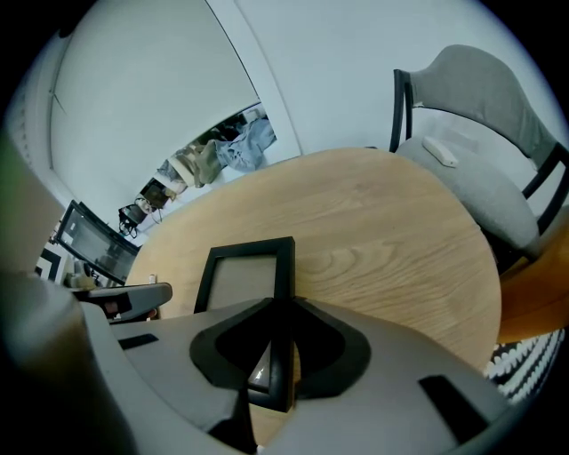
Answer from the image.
The camera is separated from pixel x=159, y=239 by 368 millimeters.
The camera is separated from pixel x=290, y=117 by 543 millimeters.
The camera is separated from pixel x=205, y=340 by 45 millimeters.
The camera is separated from pixel x=233, y=149 by 698 millimeters.
The camera is separated from pixel x=198, y=344 by 41 millimeters.
The camera is separated from pixel x=317, y=179 by 243 millimeters.
From pixel x=233, y=149 to pixel x=159, y=239 it is 616 millimeters.
The z-distance from the camera to pixel x=408, y=200 is 151 millimeters.
